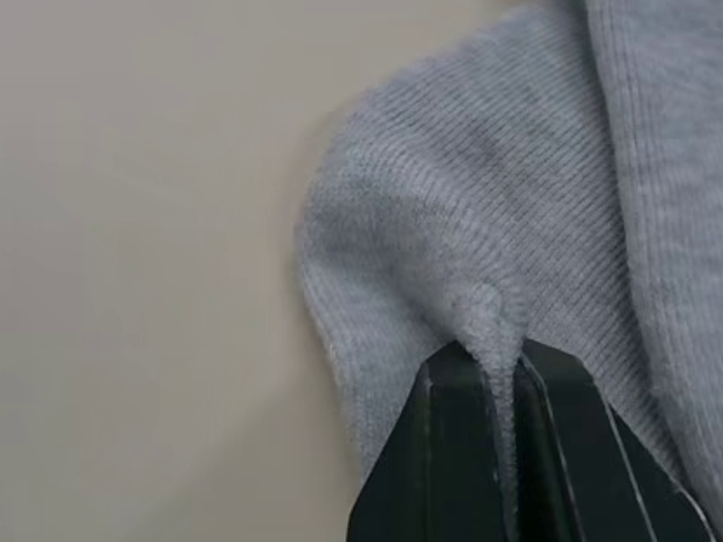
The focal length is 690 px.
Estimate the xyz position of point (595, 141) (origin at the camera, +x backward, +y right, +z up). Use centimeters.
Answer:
(-10.3, 3.6, 2.0)

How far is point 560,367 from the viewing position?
3.00 inches

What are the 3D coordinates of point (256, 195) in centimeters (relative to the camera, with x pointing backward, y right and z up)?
(-11.2, -1.7, 1.2)

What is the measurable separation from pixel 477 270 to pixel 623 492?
3.7 centimetres

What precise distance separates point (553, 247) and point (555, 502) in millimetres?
46

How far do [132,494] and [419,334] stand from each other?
4.7 cm

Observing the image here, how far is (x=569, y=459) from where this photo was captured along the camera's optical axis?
0.208 feet

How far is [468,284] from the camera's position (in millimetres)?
89

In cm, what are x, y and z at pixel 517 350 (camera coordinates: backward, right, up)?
(-8.1, 1.9, -1.0)

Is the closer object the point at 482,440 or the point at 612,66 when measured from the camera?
the point at 482,440

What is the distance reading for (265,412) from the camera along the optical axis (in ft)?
0.326

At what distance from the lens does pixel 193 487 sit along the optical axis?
0.319 feet

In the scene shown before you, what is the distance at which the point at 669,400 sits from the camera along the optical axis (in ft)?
0.279

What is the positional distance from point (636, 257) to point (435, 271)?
2.8 centimetres

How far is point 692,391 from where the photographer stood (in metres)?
0.083

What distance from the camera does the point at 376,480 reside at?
2.62 inches

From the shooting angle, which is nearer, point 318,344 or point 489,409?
point 489,409

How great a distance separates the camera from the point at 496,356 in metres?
0.080

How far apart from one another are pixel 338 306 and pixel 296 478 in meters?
0.025

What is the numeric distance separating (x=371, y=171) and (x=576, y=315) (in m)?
0.036

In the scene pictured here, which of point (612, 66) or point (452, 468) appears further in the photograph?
point (612, 66)
